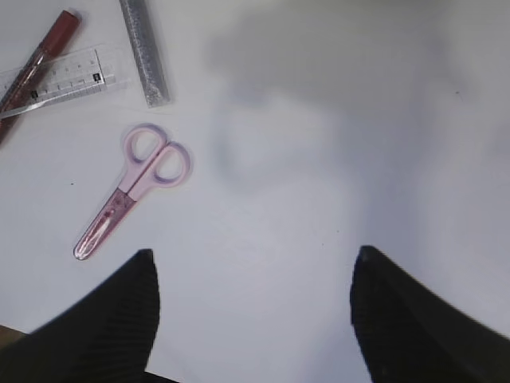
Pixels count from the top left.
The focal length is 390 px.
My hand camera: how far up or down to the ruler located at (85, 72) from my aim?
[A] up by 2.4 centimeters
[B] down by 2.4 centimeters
A
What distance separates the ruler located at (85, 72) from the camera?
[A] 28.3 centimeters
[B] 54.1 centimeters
A
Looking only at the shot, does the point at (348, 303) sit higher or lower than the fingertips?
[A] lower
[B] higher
A
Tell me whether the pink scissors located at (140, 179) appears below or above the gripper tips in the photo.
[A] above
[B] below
A
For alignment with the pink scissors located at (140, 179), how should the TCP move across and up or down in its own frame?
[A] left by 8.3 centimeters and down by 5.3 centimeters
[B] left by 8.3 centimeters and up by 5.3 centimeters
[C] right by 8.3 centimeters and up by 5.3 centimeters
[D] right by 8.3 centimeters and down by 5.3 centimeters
A
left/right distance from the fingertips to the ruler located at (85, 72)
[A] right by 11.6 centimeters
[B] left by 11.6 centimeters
B
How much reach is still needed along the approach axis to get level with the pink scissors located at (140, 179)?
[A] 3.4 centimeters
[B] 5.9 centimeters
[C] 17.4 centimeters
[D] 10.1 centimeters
C
